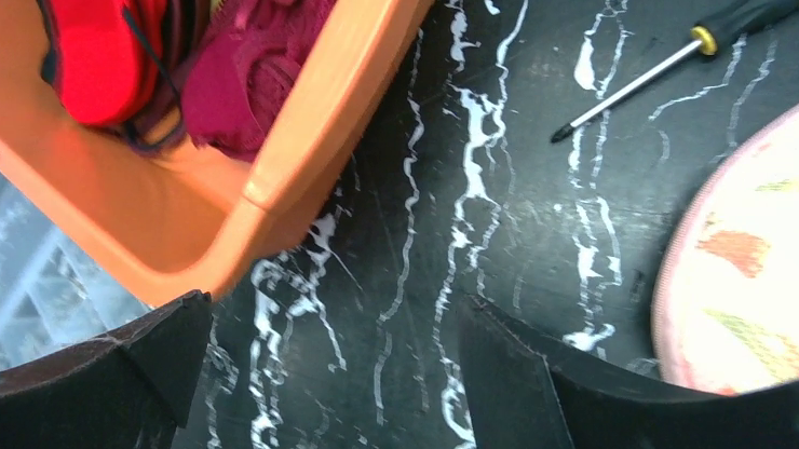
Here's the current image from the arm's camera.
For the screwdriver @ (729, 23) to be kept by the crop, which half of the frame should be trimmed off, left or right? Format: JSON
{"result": "left"}
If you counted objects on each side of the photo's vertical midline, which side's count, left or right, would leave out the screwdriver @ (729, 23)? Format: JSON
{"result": "left"}
